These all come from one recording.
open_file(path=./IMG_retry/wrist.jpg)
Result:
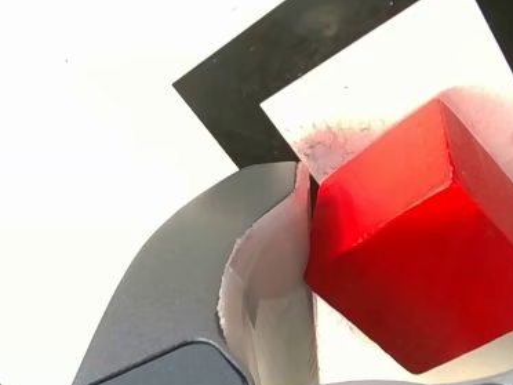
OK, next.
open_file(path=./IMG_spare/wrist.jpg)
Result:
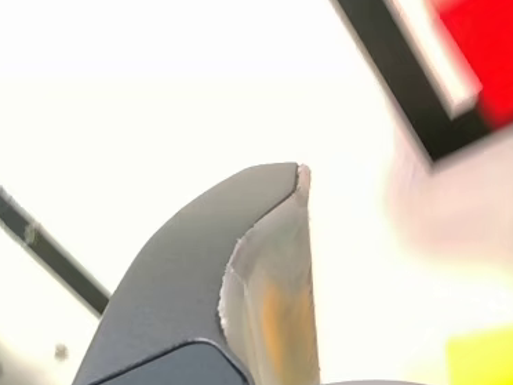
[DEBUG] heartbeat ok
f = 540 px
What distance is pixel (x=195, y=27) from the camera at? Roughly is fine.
20 cm.
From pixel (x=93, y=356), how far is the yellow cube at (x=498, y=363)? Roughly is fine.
21 cm.
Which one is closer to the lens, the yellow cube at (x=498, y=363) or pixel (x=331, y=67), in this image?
Pixel (x=331, y=67).
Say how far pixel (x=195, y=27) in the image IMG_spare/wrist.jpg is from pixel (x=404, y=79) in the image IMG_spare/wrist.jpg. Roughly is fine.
8 cm.
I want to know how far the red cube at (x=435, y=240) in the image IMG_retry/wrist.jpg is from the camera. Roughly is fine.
10 cm.
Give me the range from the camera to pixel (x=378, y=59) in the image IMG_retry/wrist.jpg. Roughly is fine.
14 cm.
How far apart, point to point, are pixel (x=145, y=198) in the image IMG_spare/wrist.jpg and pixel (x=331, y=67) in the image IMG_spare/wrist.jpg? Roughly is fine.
10 cm.
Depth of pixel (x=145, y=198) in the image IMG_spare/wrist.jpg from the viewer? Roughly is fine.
25 cm.
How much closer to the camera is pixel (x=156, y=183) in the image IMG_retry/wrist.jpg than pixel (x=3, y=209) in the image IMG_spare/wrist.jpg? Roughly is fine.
9 cm.
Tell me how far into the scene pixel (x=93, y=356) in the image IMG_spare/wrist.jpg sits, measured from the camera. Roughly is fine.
8 cm.
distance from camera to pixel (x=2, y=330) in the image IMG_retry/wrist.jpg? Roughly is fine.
23 cm.
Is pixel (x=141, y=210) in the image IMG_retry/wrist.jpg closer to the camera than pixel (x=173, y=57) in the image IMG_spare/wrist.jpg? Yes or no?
Yes.
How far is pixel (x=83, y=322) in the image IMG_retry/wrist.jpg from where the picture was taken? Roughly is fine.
22 cm.
